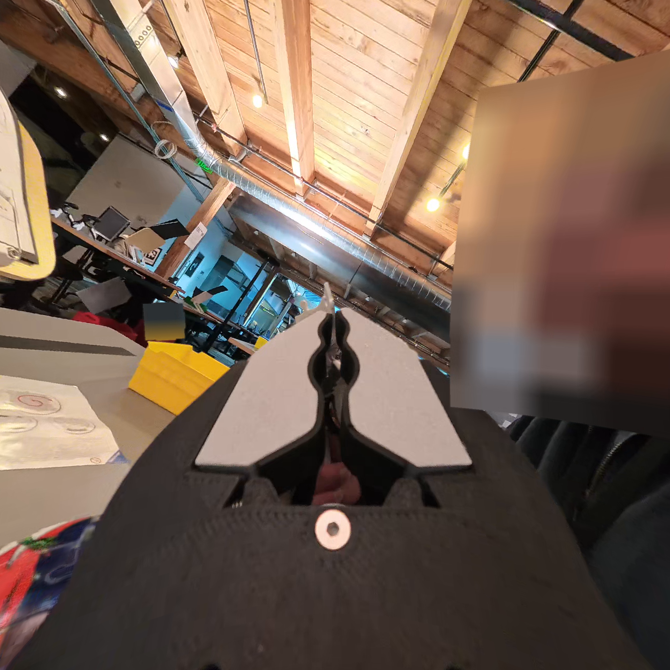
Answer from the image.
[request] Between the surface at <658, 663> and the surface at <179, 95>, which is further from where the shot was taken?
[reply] surface at <179, 95>
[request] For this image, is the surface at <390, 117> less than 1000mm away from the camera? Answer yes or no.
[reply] No.
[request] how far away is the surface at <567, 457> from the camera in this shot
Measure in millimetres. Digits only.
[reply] 254
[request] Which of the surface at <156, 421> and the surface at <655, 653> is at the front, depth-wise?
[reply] surface at <655, 653>
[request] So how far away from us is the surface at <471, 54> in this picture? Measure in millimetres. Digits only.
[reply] 2095
